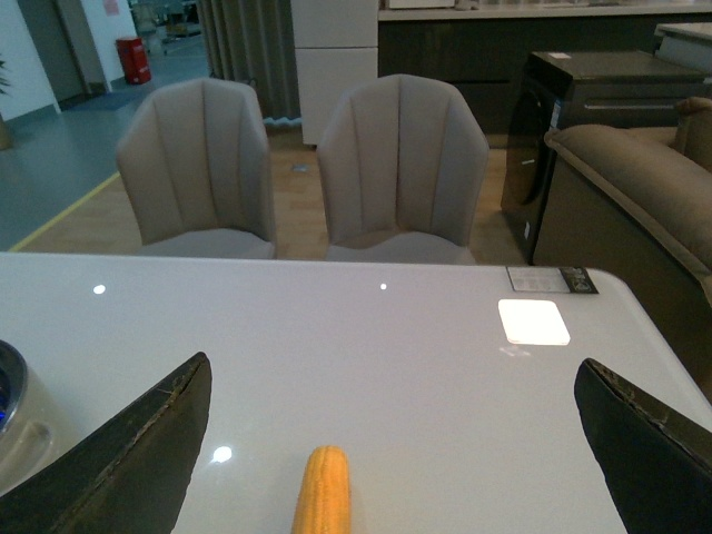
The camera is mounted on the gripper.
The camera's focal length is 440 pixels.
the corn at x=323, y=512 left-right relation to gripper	left
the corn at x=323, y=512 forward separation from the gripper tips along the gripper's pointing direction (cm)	13
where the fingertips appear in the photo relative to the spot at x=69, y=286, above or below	below
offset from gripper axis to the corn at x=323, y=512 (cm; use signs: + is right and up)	-3, -27
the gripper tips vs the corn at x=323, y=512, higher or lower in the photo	higher
